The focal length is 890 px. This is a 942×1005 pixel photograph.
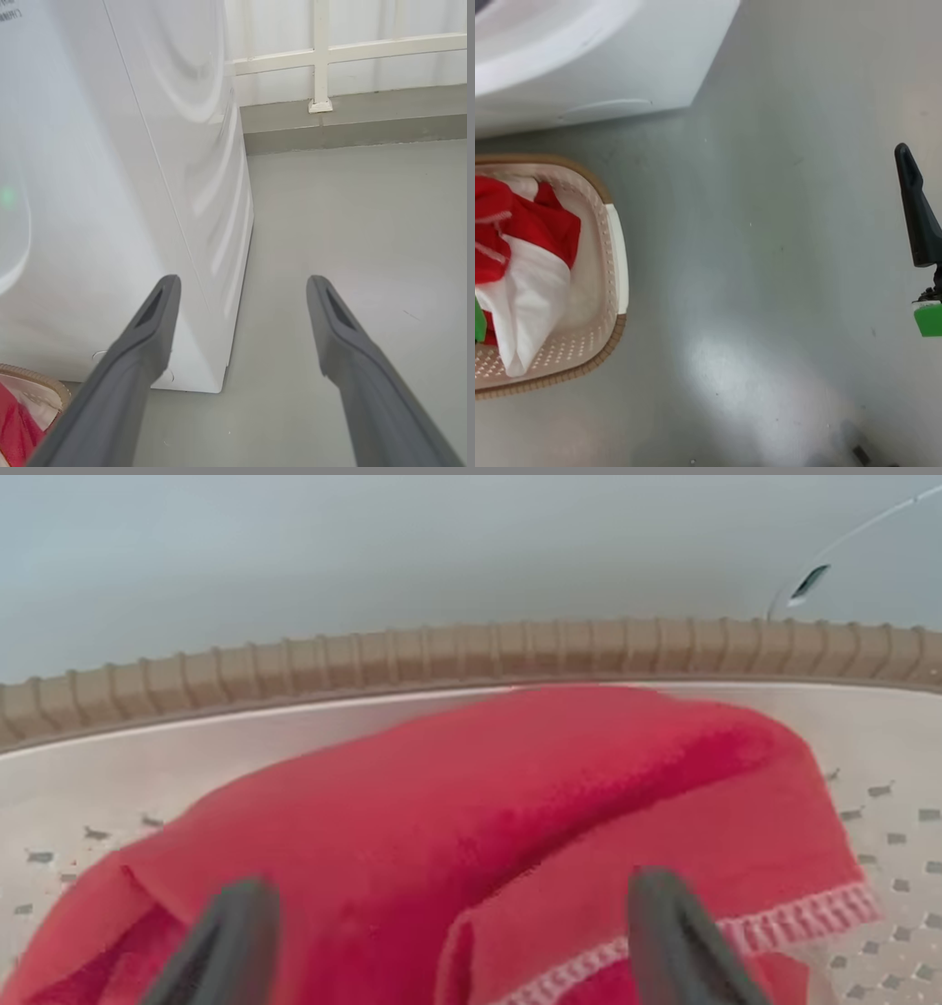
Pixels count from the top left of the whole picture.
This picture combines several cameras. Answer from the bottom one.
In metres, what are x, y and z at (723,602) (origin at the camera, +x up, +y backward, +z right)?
(0.046, -0.298, 0.085)

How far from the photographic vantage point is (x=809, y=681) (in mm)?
197

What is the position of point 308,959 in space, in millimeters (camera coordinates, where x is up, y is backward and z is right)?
(-36, -142, -26)

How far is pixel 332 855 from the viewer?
146 mm

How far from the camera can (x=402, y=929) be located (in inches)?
5.80

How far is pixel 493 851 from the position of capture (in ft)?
0.499

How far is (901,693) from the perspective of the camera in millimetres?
195

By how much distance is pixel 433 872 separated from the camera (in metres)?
0.150

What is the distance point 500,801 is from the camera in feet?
0.500

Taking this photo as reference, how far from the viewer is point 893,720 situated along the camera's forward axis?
201 millimetres

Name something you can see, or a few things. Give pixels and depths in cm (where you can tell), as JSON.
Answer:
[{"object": "clothes", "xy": [392, 836], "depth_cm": 14.9}, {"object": "basket", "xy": [483, 650]}]
